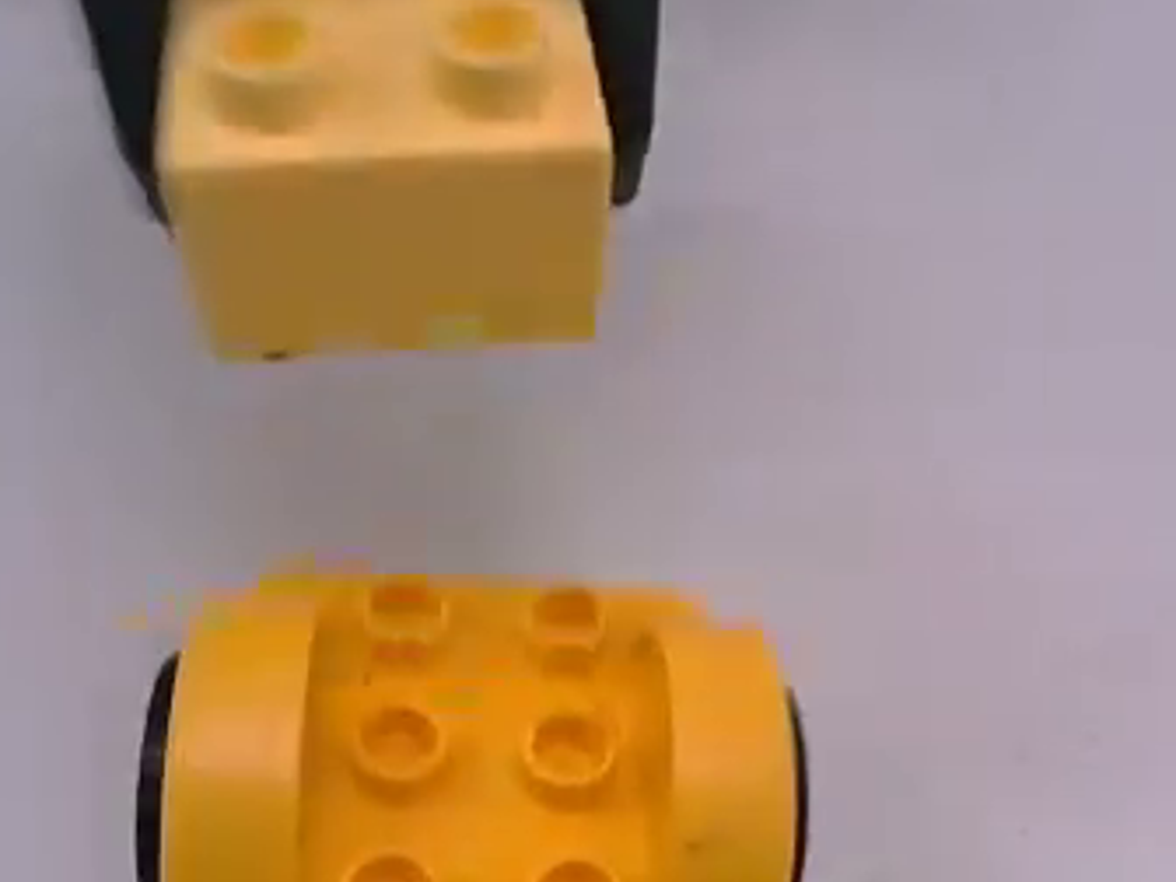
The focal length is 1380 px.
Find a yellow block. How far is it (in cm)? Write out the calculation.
Position in the image: (379, 96)
Edges: (160, 135), (600, 106)
Size in the image = √((600 - 160)² + (135 - 106)²) = 441 px
True size ≈ 3.2 cm
Depth = focal length · true size / size in the image = 1380 · 3.2 / 441 = 10.0 cm
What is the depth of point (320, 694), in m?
0.13
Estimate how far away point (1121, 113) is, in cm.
27.6
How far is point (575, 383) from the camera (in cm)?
20.3
